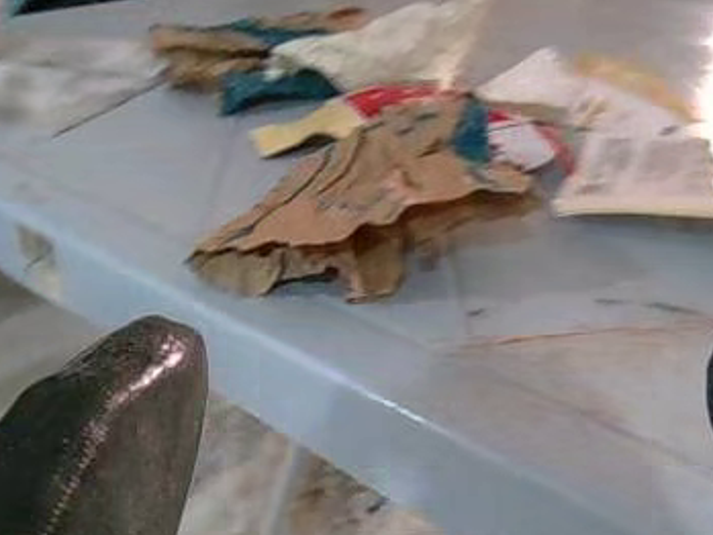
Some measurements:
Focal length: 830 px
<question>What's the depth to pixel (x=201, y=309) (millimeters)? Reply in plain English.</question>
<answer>I'd say 303 mm.</answer>
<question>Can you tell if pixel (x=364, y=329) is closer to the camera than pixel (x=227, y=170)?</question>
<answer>yes</answer>
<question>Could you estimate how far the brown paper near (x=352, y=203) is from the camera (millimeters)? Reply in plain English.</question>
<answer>It's 311 mm away.</answer>
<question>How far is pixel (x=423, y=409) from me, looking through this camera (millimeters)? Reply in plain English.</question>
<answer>250 mm.</answer>
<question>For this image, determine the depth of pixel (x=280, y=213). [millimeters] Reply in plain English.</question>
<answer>Around 318 mm.</answer>
